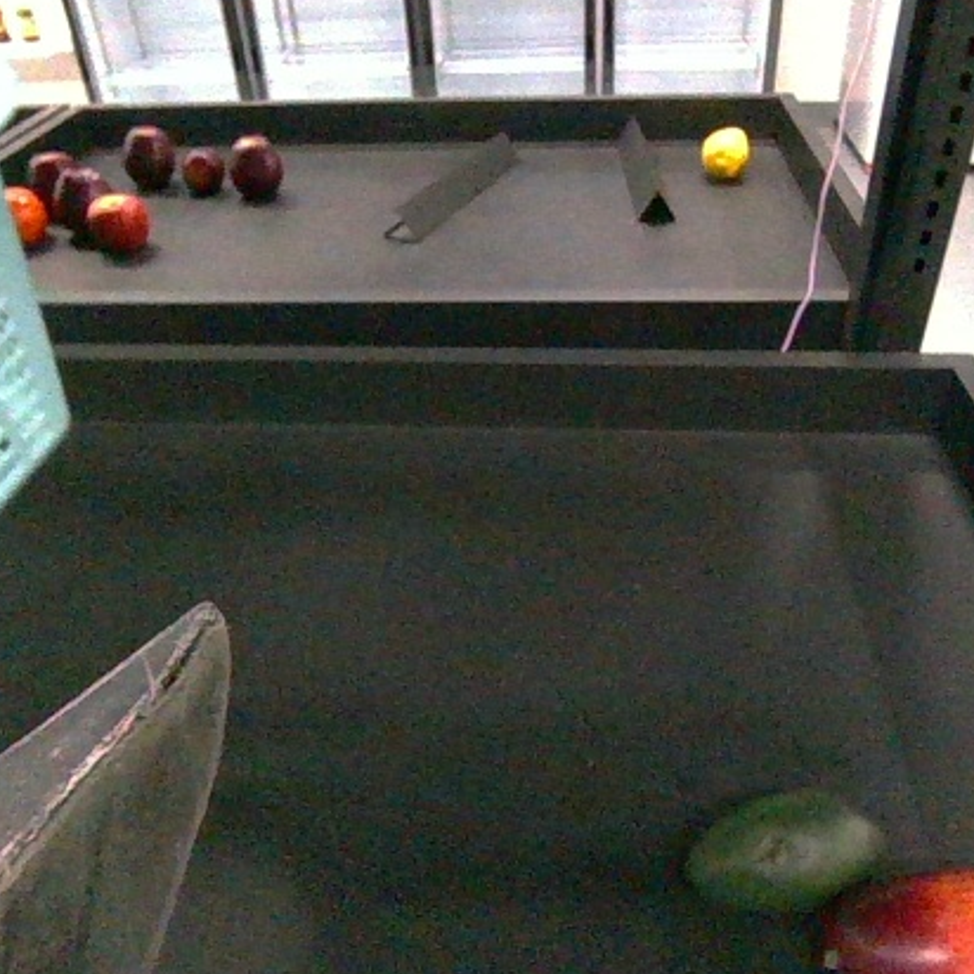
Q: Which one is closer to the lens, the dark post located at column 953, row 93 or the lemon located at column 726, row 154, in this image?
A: The dark post is closer.
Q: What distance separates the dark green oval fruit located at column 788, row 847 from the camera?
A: The dark green oval fruit located at column 788, row 847 sits about 46.7cm away.
